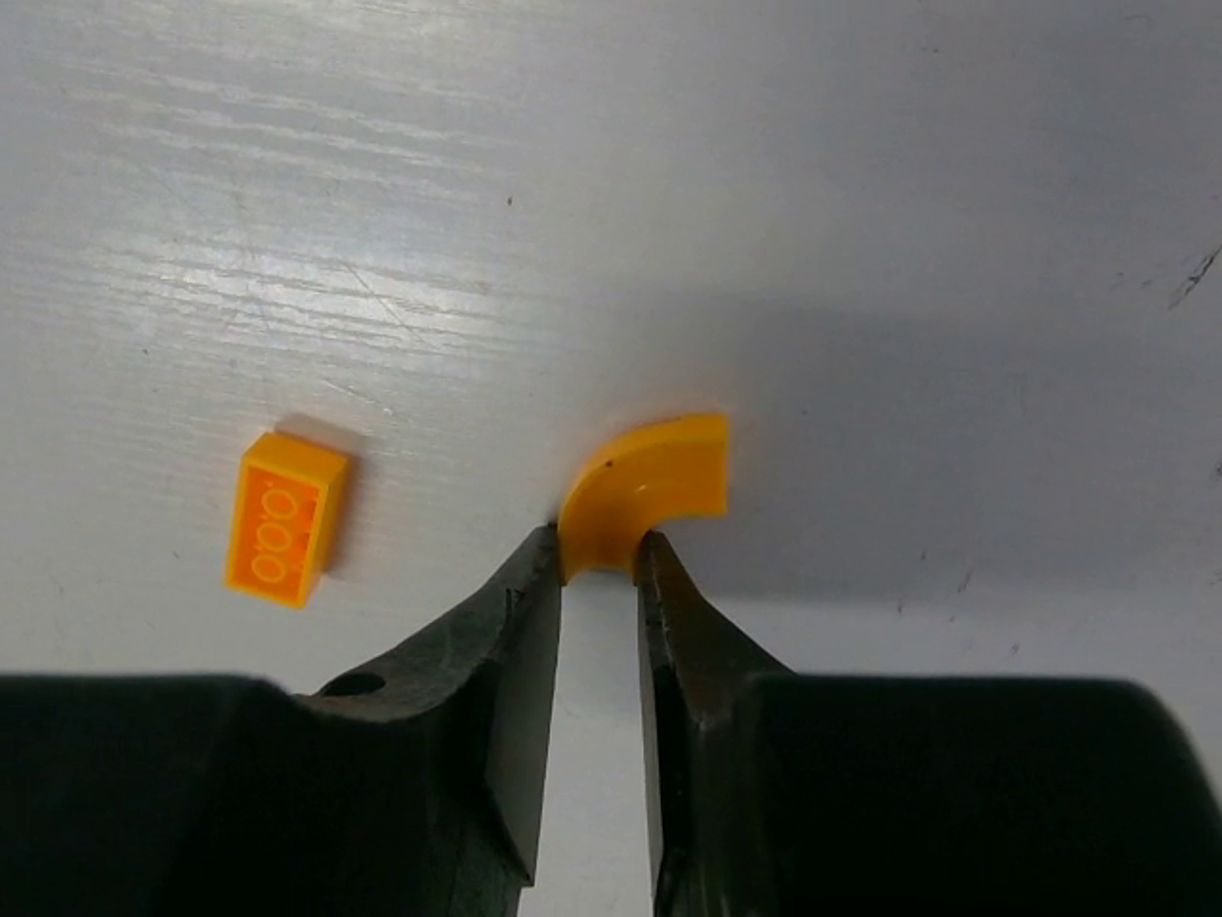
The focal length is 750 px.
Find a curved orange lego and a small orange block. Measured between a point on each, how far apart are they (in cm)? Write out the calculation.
Curved orange lego: at (659, 488), depth ≈ 13.5 cm
Small orange block: at (287, 516), depth ≈ 13.7 cm
Gap in the image plane ≈ 6.8 cm
Depth gap = 13.7 - 13.5 = 0.2 cm
Straight-line distance = sqrt(gap in the image plane^2 + depth gap^2) = sqrt(6.8^2 + 0.2^2) = 6.8 cm
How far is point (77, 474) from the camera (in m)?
0.145
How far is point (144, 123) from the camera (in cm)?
11.3
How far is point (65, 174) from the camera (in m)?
0.117
